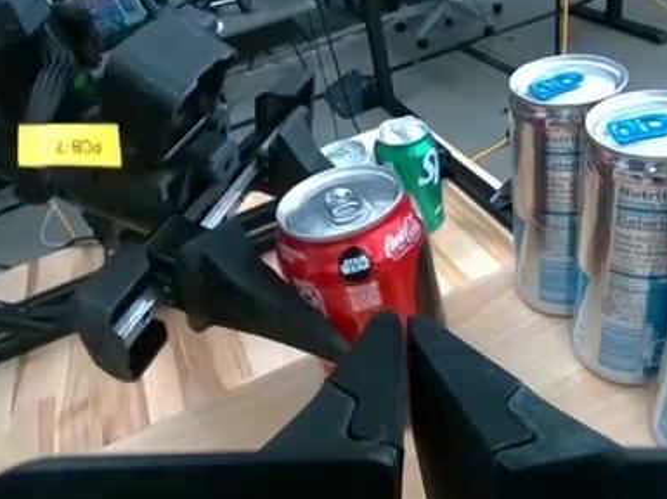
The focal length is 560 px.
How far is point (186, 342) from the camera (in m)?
0.576
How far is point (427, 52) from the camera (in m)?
3.212
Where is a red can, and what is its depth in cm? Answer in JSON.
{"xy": [354, 236], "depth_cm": 20.9}
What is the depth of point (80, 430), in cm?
51.1
